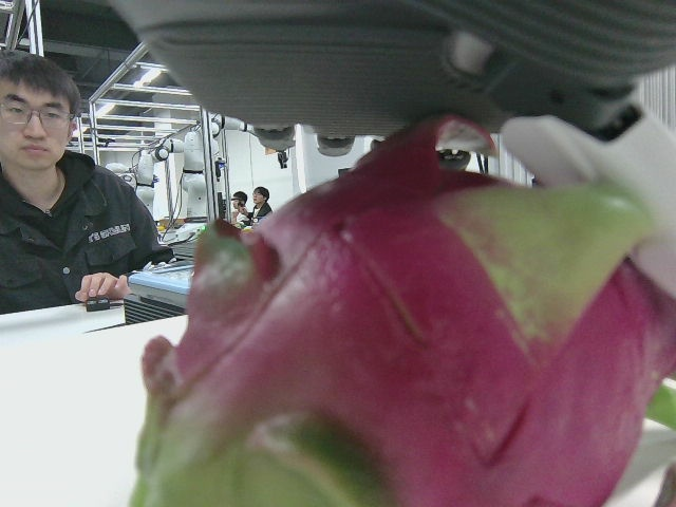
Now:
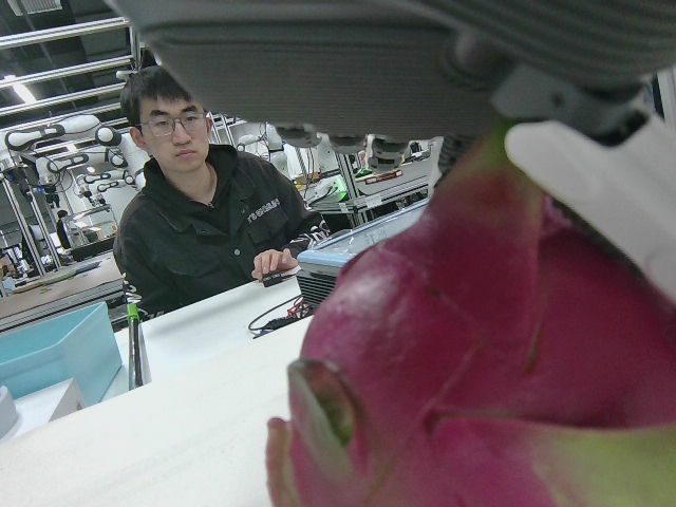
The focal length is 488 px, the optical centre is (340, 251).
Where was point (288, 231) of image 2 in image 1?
[133, 261]
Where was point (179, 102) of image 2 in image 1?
[43, 95]
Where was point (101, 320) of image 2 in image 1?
out of view
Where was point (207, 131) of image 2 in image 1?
[67, 134]
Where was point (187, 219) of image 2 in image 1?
[15, 221]
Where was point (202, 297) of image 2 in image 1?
[8, 310]
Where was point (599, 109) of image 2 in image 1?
on the gripper
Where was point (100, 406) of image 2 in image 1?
out of view
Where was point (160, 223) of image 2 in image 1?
out of view
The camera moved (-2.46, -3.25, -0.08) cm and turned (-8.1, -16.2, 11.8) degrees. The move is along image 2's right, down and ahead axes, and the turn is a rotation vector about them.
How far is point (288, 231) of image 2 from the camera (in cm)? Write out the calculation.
In image 1: (133, 261)
Lens distortion: small
Corrected for the turn = (133, 261) rotated by (8.1, 16.2, -11.8) degrees = (280, 219)
Disparity in y = 219 - 231 = -12 px
Pixels from centre = 219 - 251 = -32 px
Depth = (focal length * move down - pixels from centre * move ahead) / disparity = (488 * (-3.25) - (-32) * (-0.08)) / (-12) = (-1586 - 2.56) / (-12) = -1588.56 / (-12) = 132.4 cm
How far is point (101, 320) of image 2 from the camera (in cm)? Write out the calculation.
In image 1: out of view, so can't triangulate
Depth: about 73.5 cm
